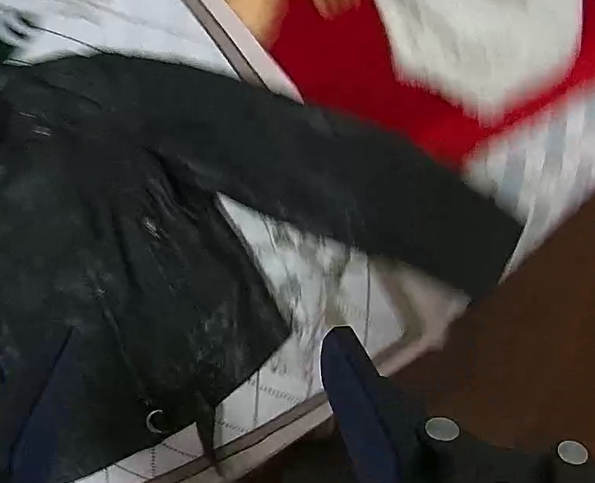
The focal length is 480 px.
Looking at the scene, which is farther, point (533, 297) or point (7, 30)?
point (533, 297)

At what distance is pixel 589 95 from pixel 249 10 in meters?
0.479

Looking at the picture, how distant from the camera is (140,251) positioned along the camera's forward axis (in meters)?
0.513

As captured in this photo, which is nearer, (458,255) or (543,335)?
(458,255)

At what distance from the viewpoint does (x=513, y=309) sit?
101.7 centimetres

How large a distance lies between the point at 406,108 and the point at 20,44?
0.541 meters

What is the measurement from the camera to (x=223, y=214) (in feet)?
1.699

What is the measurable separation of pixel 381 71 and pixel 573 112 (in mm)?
267

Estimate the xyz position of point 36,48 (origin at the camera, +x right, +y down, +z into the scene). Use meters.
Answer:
(-0.377, -0.289, 0.582)

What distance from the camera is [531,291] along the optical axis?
102.2 centimetres

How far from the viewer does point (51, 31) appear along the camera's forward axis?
1.922 ft

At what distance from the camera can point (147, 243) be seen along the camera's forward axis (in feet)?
1.683

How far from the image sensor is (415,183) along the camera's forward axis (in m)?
0.488

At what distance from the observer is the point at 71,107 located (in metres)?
0.547

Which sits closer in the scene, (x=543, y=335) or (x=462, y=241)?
(x=462, y=241)

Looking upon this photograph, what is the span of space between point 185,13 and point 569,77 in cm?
53.1

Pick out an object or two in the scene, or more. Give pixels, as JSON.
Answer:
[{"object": "jacket", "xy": [82, 244]}]

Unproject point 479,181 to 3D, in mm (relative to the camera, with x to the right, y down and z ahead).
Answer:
(216, -66, 523)
